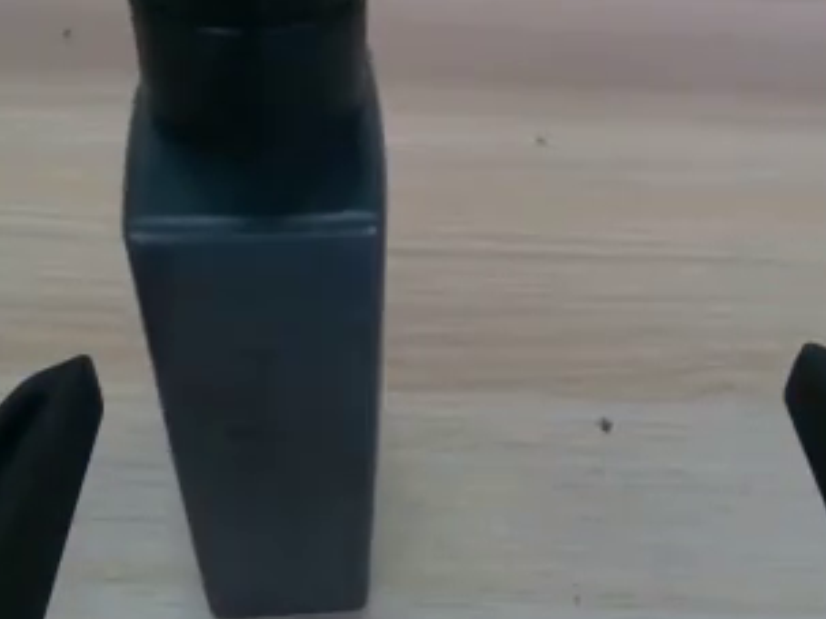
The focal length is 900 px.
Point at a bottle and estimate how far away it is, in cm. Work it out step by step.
Position in the image: (252, 339)
Opposite edges: (132, 275), (383, 270)
Span in pixels = sqrt((383 - 132)^2 + (275 - 270)^2) = 251 px
True span ≈ 3.3 cm
Distance = focal length * true span / span in pixels = 900 * 3.3 / 251 = 11.8 cm
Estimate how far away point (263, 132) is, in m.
0.117
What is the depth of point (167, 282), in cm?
11.9
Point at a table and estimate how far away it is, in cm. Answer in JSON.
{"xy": [661, 609], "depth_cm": 20.4}
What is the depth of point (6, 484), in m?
0.097
